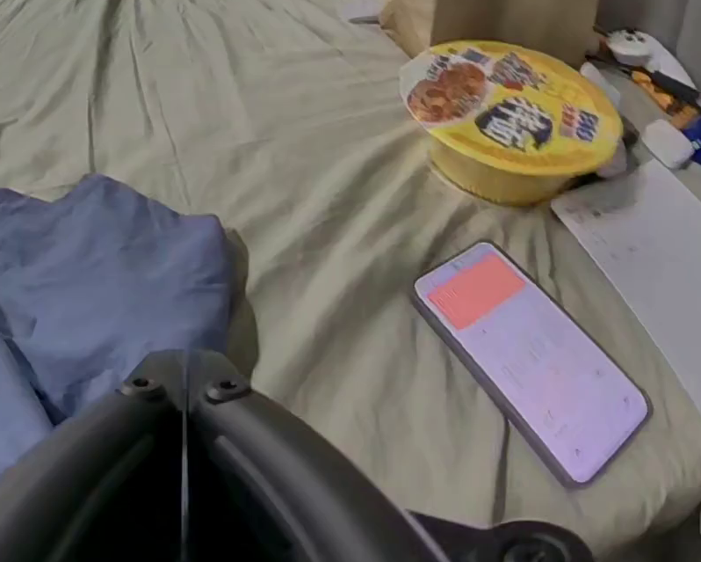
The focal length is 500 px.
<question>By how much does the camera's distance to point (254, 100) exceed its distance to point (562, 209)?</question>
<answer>about 7.4 centimeters</answer>
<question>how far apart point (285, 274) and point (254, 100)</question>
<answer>about 21.4 centimeters</answer>
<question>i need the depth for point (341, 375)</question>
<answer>about 28.6 centimeters</answer>
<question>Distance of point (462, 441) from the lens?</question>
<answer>about 26.7 centimeters</answer>
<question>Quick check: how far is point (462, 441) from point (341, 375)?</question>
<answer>about 7.7 centimeters</answer>
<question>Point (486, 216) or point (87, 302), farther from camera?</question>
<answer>point (486, 216)</answer>
